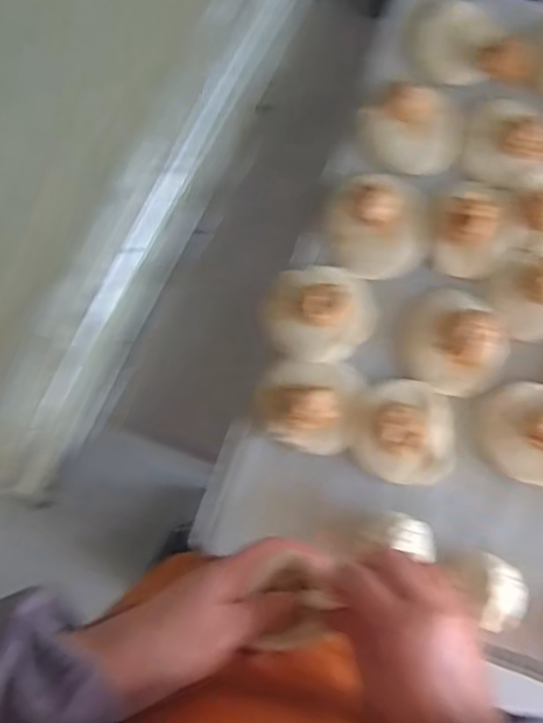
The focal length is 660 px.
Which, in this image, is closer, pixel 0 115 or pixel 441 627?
pixel 441 627

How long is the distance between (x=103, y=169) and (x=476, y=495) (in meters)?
0.418

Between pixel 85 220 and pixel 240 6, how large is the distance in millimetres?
237

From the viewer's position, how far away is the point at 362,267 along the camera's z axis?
589 millimetres

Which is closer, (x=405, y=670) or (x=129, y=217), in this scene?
(x=405, y=670)

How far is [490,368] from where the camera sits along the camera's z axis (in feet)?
1.870

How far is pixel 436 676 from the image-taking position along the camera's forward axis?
0.371 metres

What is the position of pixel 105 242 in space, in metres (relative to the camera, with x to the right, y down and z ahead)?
(-0.137, -0.100, 0.557)

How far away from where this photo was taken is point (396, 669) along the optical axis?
38.3 cm

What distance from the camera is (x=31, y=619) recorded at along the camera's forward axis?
373 mm

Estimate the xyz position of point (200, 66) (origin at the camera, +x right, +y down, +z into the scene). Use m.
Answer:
(-0.062, -0.258, 0.568)

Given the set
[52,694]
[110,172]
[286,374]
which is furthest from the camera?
[286,374]

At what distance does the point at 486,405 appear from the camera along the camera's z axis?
585mm

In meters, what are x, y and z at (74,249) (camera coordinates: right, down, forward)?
(-0.156, -0.091, 0.537)

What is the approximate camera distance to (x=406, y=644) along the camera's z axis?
379 mm

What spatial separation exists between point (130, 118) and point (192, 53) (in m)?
0.080

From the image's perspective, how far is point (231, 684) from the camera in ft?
1.399

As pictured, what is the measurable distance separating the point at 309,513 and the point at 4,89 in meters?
0.441

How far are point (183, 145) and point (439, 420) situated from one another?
0.328m

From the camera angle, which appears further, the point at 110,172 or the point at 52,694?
the point at 110,172

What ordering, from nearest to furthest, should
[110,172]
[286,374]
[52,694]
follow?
[52,694]
[110,172]
[286,374]

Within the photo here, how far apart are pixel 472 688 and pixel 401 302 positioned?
320 millimetres

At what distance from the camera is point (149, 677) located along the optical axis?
14.85 inches
